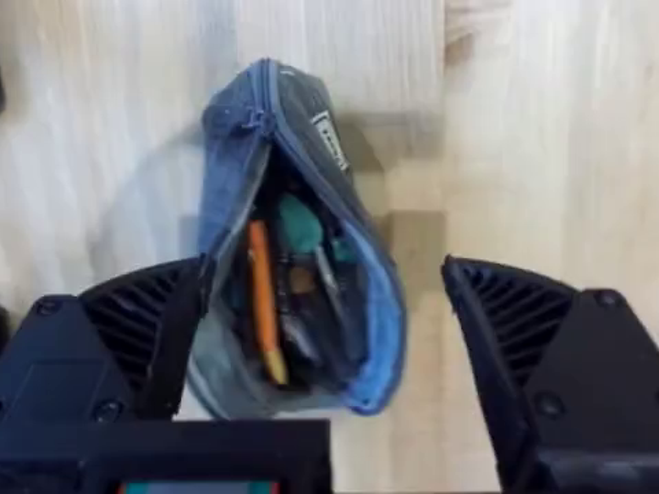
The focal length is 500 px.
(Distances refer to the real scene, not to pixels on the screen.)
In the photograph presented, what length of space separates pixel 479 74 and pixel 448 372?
22.3cm

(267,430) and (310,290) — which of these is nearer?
(267,430)

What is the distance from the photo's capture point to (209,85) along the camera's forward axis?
0.329m

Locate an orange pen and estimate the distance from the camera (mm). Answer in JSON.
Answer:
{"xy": [264, 305], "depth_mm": 331}

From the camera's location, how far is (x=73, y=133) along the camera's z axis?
0.329 metres

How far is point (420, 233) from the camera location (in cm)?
36.6

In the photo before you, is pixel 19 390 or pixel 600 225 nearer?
pixel 19 390

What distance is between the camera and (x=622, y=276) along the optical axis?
1.271ft

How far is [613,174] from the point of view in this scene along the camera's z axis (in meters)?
0.368

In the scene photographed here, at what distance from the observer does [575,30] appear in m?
0.342

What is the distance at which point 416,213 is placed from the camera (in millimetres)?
362

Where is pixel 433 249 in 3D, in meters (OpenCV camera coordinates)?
(0.076, 0.001, 0.369)

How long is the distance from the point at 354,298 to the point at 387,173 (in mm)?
94

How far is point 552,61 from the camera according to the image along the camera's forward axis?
34.5cm

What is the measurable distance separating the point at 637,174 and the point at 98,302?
0.372 metres

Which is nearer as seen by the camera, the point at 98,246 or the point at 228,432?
the point at 228,432

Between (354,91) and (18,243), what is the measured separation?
0.833ft

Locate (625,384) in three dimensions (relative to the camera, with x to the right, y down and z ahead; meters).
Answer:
(0.075, 0.035, 0.128)
